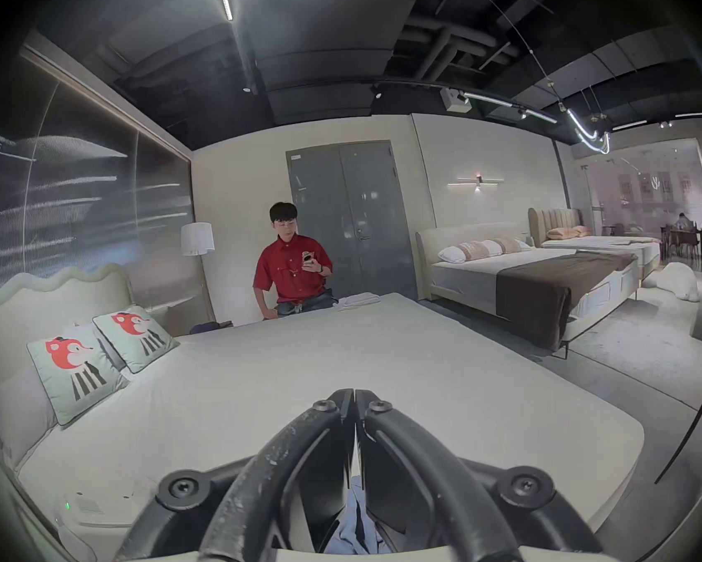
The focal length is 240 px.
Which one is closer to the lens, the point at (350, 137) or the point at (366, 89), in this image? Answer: the point at (366, 89)
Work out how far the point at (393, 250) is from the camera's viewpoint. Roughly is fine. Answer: about 3.1 metres
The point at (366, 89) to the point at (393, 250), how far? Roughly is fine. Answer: about 2.1 metres
